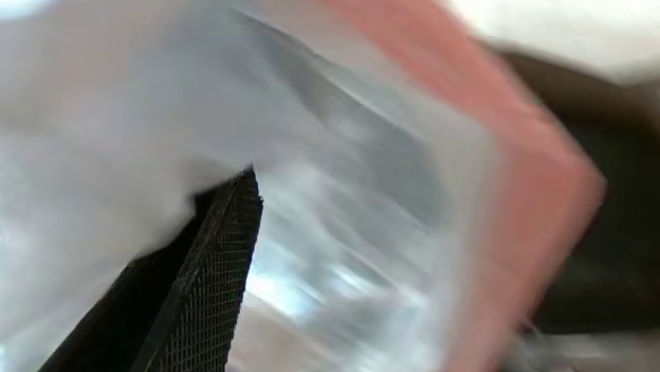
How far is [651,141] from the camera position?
0.58 meters

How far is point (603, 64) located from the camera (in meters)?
0.54

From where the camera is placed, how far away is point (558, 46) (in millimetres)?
531

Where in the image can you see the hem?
(518,182)

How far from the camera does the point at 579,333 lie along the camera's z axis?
402mm

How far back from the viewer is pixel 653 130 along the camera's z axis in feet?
1.97

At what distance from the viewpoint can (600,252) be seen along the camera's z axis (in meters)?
0.44

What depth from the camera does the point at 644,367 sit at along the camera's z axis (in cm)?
47.1

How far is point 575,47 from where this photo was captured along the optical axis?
1.735 ft
